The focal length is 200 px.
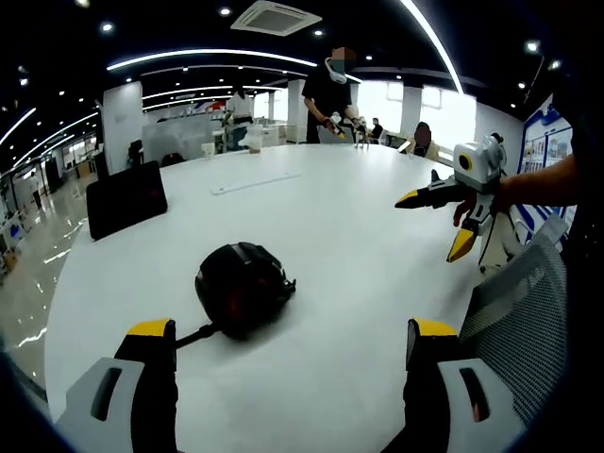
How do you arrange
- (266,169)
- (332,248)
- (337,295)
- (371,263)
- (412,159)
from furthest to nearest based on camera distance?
(412,159)
(266,169)
(332,248)
(371,263)
(337,295)

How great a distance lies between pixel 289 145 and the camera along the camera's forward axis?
1.29 metres

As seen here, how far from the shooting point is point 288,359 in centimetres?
17.1

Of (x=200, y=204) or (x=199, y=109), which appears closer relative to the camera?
(x=200, y=204)

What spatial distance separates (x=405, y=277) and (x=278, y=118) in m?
7.00

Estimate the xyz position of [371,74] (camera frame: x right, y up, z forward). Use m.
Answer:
(2.247, 4.755, 4.388)

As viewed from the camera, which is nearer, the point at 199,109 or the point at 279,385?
the point at 279,385

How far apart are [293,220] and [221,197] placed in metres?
0.22

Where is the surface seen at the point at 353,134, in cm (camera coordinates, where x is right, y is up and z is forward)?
(51.8, 88.9, 165.3)

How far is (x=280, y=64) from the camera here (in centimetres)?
424.3

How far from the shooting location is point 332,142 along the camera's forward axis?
61.55 inches

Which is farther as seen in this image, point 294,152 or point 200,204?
point 294,152

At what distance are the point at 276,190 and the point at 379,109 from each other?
6235 millimetres

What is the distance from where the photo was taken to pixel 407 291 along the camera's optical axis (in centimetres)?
24.5

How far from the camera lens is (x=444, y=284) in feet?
0.81

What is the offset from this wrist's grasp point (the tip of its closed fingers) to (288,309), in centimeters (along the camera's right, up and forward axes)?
(-1.5, -3.5, 11.0)

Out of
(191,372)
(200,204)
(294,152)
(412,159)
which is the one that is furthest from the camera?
(412,159)

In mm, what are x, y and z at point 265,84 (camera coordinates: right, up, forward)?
(-1119, 5131, 5606)

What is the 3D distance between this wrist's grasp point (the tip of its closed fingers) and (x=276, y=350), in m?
0.10

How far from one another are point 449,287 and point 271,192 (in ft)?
1.53

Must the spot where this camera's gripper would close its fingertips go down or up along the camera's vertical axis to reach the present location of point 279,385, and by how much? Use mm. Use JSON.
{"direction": "down", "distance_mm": 88}

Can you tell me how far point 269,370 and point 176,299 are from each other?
0.502 ft

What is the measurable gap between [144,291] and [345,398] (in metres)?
0.29

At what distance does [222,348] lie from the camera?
173mm

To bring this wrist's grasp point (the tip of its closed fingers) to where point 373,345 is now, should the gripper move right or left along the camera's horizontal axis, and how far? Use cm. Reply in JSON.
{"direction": "right", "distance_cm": 7.9}

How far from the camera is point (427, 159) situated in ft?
4.88

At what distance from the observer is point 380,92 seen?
15.219 ft
